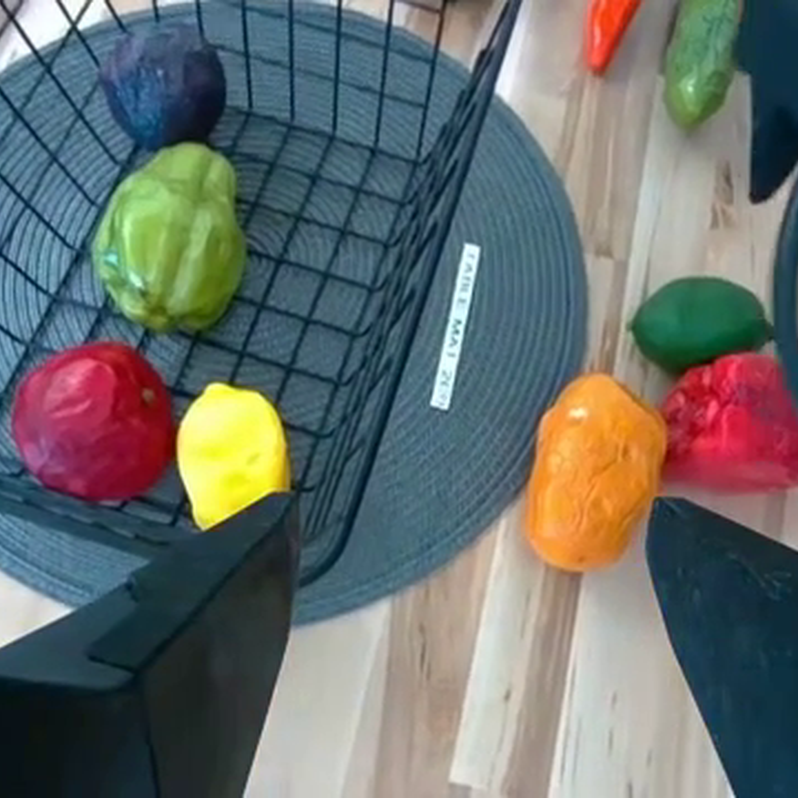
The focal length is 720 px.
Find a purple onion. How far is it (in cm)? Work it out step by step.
Location: (162, 89)
Edge pixels: (105, 96), (222, 72)
Size in pixels = √((222 − 105)² + (96 − 72)²) = 119 px
Actual size ≈ 5.9 cm
Depth = focal length × actual size ÷ size in pixels = 720 × 5.9 ÷ 119 = 35.7 cm
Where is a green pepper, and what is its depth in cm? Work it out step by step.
Location: (171, 236)
Edge pixels: (96, 237), (244, 237)
Size in pixels = 244 − 96 = 148 px
Actual size ≈ 6.4 cm
Depth = focal length × actual size ÷ size in pixels = 720 × 6.4 ÷ 148 = 31.1 cm
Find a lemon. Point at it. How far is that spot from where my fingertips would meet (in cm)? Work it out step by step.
Where the fingertips would meet: pixel (490, 531), depth ≈ 11.0 cm
Lemon: pixel (231, 451), depth ≈ 30.0 cm
Ahead = object depth − fingertip depth = 30.0 − 11.0 = 19.0 cm
Right of the fingertips ≈ -9.0 cm
Down from the fingertips ≈ 0.0 cm
Straight-line distance = √(ahead² + right² + down²) = √(19.0² + (-9.0)² + 0.0²) = 21.0 cm
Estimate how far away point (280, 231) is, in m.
0.387
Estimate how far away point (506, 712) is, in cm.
31.9
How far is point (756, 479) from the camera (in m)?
0.332
